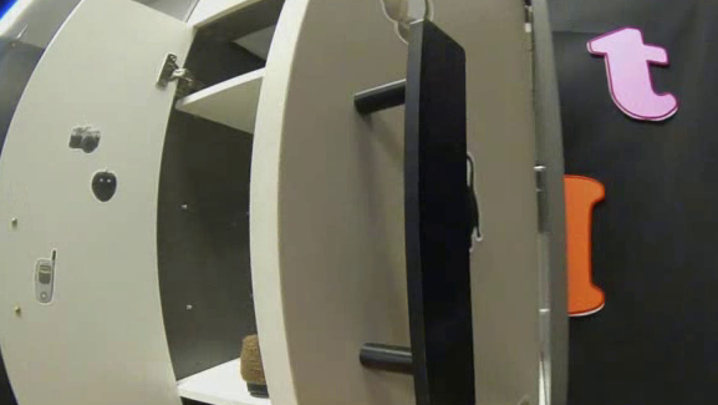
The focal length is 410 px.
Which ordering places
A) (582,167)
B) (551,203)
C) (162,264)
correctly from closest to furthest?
(551,203) → (162,264) → (582,167)

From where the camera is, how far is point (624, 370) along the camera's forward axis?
1.826 feet

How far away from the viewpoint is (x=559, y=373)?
0.263 meters

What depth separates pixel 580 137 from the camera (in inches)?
27.37

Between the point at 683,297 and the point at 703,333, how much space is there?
0.326ft

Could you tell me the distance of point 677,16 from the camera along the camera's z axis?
0.691m

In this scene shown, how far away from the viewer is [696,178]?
584 mm

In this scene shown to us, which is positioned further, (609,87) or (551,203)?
(609,87)

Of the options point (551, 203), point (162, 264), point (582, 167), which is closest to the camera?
point (551, 203)

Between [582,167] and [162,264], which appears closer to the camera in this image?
[162,264]

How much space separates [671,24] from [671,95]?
0.284 metres

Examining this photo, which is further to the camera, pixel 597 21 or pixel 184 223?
pixel 597 21

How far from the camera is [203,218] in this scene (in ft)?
2.150

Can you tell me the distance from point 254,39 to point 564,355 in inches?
30.43

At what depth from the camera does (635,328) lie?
56.8cm

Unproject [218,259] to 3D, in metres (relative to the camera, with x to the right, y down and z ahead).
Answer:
(-0.257, 0.100, 0.679)

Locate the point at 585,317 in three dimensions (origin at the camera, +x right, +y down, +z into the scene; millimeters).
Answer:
(412, 233, 611)

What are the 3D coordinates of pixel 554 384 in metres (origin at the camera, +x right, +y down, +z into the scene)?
(0.154, 0.168, 0.262)

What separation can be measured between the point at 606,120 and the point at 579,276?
375 millimetres

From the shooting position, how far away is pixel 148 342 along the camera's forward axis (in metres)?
0.489

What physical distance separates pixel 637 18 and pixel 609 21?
0.288 ft

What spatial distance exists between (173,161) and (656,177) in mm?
873

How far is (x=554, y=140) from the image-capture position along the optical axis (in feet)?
0.996
